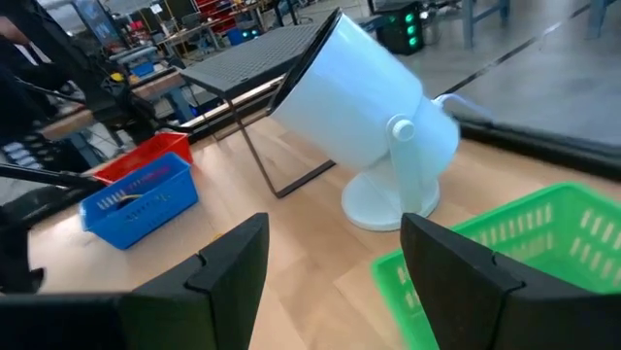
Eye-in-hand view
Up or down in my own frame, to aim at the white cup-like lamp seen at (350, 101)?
Up.
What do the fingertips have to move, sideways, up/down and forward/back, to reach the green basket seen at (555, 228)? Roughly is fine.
Right 17 cm, down 6 cm, forward 10 cm.
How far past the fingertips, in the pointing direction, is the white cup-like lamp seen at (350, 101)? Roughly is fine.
14 cm.
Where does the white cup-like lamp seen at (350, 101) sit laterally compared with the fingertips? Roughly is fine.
Right 2 cm.
